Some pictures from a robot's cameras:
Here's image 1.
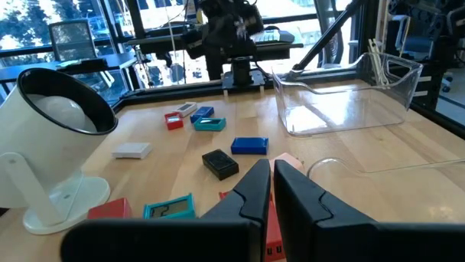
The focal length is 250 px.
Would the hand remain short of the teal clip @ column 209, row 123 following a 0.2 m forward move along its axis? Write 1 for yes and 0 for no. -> 1
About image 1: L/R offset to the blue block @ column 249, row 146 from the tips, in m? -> 0.007 m to the left
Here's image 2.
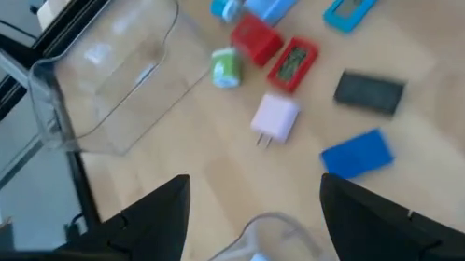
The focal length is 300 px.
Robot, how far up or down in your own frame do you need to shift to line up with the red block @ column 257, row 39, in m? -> 0.037 m up
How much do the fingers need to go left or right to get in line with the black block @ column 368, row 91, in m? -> 0.131 m to the right
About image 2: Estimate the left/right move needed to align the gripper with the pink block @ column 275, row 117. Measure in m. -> 0.040 m to the right
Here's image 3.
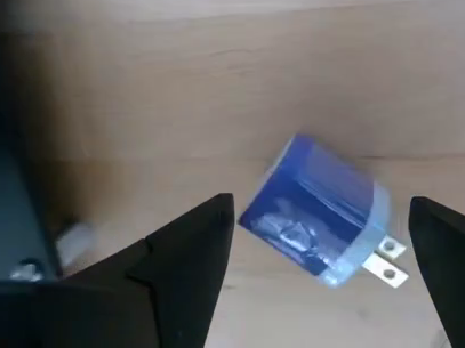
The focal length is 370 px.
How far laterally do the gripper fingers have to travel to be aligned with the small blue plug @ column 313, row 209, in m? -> 0.003 m to the left
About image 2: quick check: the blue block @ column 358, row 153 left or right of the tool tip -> right
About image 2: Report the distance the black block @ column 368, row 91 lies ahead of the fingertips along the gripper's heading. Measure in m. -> ~0.212 m
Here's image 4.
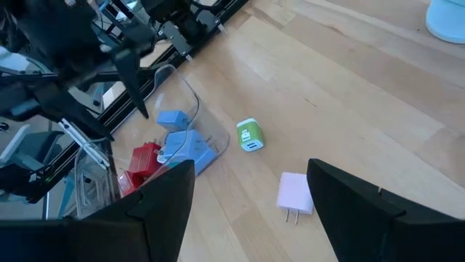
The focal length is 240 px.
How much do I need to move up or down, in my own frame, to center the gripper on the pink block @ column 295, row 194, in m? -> 0.120 m down
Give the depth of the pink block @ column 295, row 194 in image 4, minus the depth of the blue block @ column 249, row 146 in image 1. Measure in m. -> -0.142 m
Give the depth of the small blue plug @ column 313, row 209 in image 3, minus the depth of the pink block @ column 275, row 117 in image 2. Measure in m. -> -0.243 m
